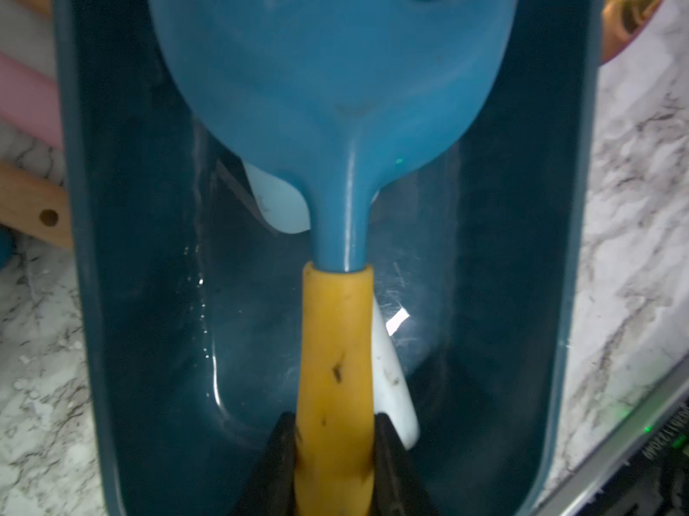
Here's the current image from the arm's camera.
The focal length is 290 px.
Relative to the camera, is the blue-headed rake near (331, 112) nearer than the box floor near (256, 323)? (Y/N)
Y
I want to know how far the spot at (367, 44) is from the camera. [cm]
6.3 cm
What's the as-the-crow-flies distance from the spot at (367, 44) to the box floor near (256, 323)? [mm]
118 mm
